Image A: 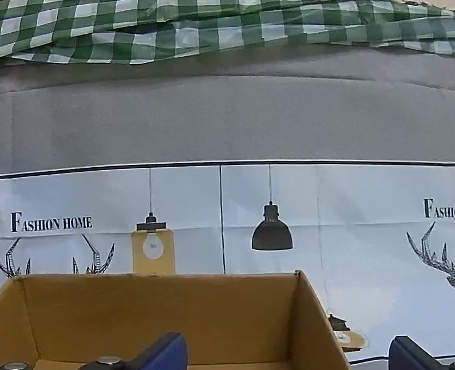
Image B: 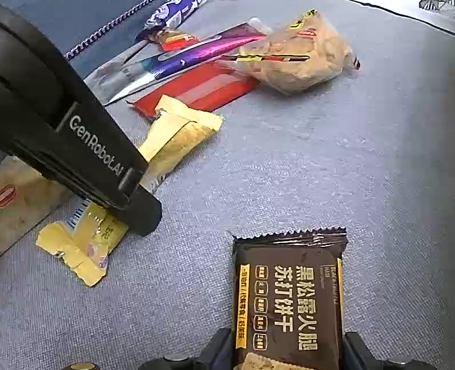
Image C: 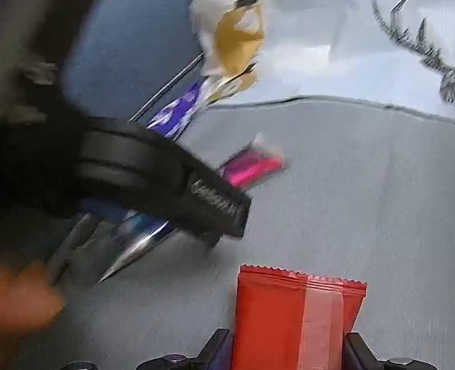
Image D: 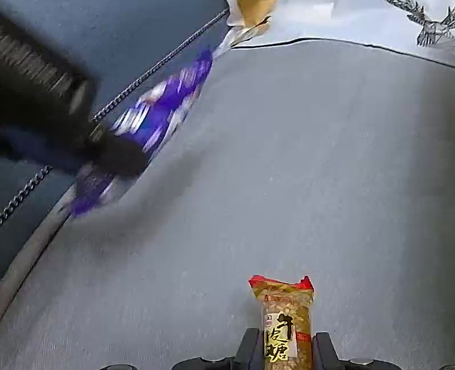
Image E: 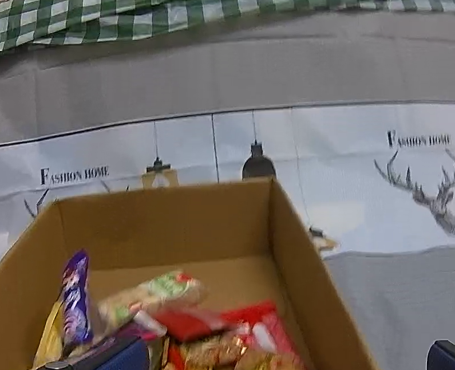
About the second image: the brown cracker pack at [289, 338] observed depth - 12.7 cm
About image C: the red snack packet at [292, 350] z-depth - 12.7 cm
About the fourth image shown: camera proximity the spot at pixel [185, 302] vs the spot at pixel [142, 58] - The spot at pixel [185, 302]
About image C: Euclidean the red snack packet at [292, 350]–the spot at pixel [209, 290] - 9.5 cm
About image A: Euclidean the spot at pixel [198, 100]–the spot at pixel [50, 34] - 24.5 cm
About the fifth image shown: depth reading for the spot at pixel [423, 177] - 69.6 cm
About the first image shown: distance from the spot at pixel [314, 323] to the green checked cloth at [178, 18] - 46.1 cm
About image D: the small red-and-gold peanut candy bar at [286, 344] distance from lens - 13.2 cm
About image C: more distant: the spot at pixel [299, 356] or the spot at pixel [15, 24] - The spot at pixel [299, 356]
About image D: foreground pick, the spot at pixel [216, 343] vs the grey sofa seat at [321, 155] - The spot at pixel [216, 343]
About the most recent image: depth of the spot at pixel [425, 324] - 41.0 cm
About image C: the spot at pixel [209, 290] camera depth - 21.8 cm
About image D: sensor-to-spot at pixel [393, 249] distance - 22.9 cm
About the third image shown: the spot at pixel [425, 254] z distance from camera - 20.9 cm
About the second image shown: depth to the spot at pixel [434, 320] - 16.1 cm
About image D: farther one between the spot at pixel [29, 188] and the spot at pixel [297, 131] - The spot at pixel [297, 131]
